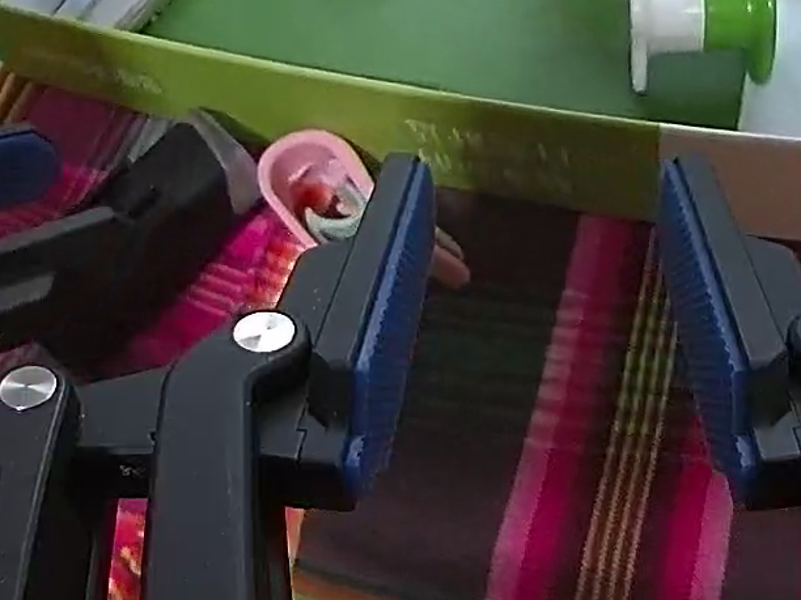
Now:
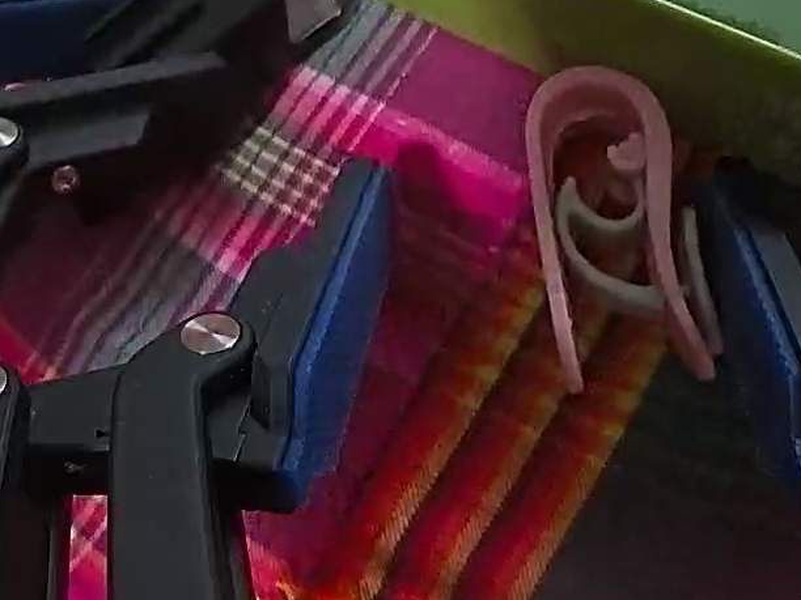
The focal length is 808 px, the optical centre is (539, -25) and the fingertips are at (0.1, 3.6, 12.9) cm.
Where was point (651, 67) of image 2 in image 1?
[347, 125]
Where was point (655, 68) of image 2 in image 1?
[350, 126]
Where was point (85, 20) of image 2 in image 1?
out of view
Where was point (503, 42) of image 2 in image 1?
[245, 129]
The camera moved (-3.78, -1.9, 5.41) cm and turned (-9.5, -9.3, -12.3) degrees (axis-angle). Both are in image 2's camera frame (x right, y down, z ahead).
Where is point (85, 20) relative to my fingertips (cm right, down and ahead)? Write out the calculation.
In image 1: out of view, so can't triangulate
Depth ≈ 13.9 cm
Right of the camera ≈ -8.8 cm
Down from the camera ≈ 0.9 cm
Offset = (right, down, depth) - fingertips = (-8.8, 0.9, 13.9) - (0.1, 3.6, 12.9) = (-8.9, -2.7, 1.0) cm
Between the fingers? no
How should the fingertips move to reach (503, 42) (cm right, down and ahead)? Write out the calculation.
In image 1: (245, 129)
Lens distortion: too large to triangulate
Depth ≈ 14.0 cm
Right of the camera = (x - centre x) · depth / focal length = (503 - 539) · 14.0 / 808 = -0.6 cm
Down from the camera = (y - centre y) · depth / focal length = (42 - (-25)) · 14.0 / 808 = 1.2 cm
Offset = (right, down, depth) - fingertips = (-0.6, 1.2, 14.0) - (0.1, 3.6, 12.9) = (-0.7, -2.4, 1.1) cm
Between the fingers? no
